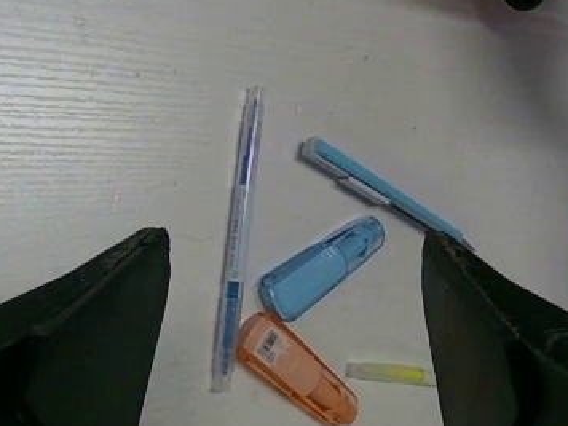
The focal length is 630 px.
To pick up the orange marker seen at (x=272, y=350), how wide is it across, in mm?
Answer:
26 mm
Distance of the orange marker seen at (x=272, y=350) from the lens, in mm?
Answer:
312 mm
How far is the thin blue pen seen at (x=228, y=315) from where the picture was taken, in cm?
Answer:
31 cm
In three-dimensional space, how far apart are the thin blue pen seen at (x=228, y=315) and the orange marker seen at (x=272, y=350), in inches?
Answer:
1 in
